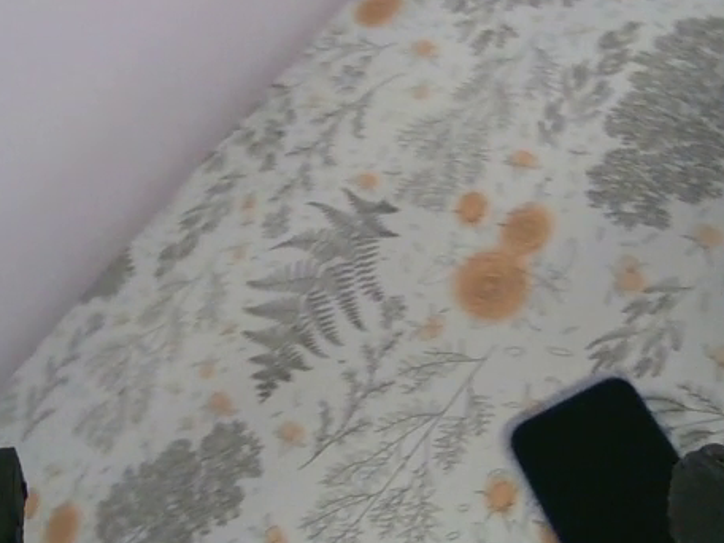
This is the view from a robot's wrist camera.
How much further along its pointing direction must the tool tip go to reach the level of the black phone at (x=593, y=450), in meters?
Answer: 0.197
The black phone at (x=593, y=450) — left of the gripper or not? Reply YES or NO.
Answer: NO.
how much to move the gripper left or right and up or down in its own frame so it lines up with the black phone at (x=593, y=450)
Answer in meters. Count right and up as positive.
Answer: 0.127, -0.171
